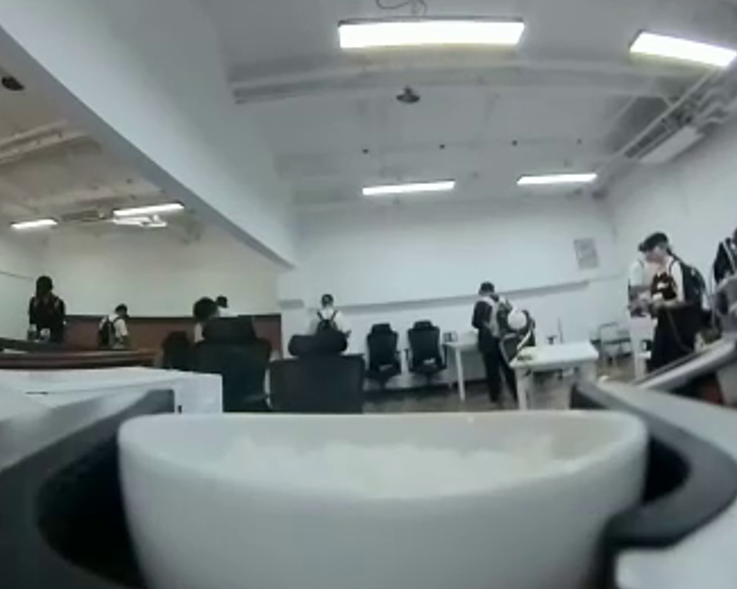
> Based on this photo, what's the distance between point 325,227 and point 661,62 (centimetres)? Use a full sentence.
As the crow flies, point 325,227 to point 661,62 is 530.4 centimetres.
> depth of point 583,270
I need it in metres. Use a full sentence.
Looking through the camera, point 583,270 is about 5.521 metres away.
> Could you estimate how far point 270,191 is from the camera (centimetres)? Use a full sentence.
Point 270,191 lies at roughly 418.9 centimetres from the camera.
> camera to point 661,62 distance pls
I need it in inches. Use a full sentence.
The estimated depth of point 661,62 from the camera is 101.2 inches.
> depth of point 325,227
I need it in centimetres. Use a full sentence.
The estimated depth of point 325,227 from the camera is 558.2 centimetres.
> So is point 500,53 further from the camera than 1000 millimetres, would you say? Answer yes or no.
yes
